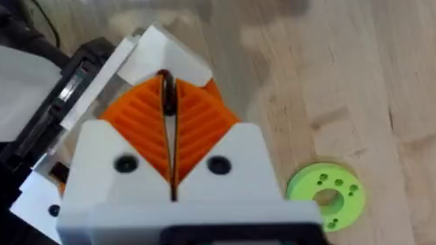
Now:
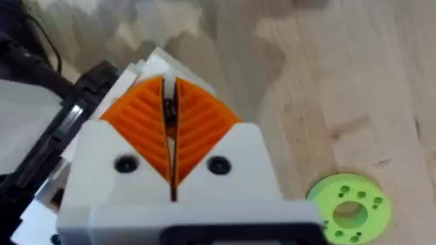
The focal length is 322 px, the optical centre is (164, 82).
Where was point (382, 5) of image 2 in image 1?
[362, 3]
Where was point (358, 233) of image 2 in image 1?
[335, 219]
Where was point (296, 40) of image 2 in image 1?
[282, 33]
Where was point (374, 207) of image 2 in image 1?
[350, 194]
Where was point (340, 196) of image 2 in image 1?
[319, 183]
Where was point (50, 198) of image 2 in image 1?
[49, 170]
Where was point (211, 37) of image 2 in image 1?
[202, 28]
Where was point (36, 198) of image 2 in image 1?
[35, 170]
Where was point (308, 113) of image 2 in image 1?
[291, 104]
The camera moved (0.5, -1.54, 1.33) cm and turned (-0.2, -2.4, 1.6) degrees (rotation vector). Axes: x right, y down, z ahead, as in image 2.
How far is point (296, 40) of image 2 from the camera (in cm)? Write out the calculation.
In image 1: (282, 33)
Lens distortion: small
With the camera's turn undone = (282, 33) rotated by (0.2, 2.4, -1.6) degrees = (296, 28)
Parallax in y = 28 - 40 = -12 px
Pixels from centre = 28 - 82 = -54 px
Depth = (focal length · move down - pixels from centre · move ahead) / parallax = (322 · (-1.54) - (-54) · 1.33) / (-12) = (-495.88 - (-71.82)) / (-12) = -424.06 / (-12) = 35.3 cm
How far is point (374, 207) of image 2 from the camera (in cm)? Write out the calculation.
In image 1: (350, 194)
Lens distortion: small
With the camera's turn undone = (350, 194) rotated by (0.2, 2.4, -1.6) degrees = (371, 190)
Parallax in y = 190 - 207 = -17 px
Pixels from centre = 190 - 82 = 108 px
Depth = (focal length · move down - pixels from centre · move ahead) / parallax = (322 · (-1.54) - 108 · 1.33) / (-17) = (-495.88 - 143.64) / (-17) = -639.52 / (-17) = 37.6 cm
